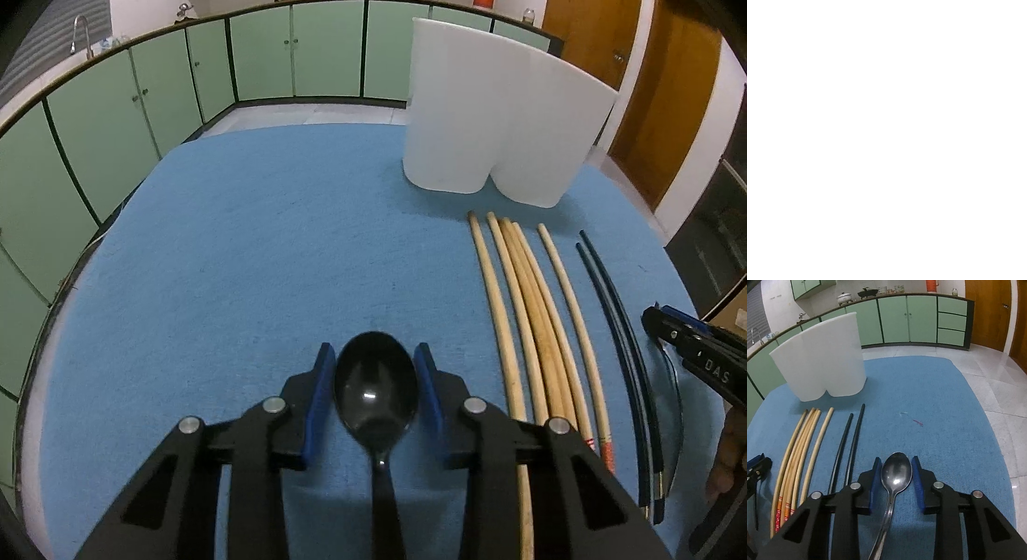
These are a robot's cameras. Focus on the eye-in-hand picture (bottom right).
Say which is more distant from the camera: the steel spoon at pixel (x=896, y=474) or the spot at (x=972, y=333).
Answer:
That would be the spot at (x=972, y=333).
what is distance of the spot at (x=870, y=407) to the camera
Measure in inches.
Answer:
About 7.4in from the camera.
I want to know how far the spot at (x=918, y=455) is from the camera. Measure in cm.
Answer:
Maybe 13.2cm.
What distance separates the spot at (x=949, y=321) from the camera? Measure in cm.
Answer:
I'd estimate 118.7cm.
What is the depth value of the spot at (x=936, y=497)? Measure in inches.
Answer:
2.6in.
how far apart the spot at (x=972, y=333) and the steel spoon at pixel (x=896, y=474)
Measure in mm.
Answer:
About 2564mm.
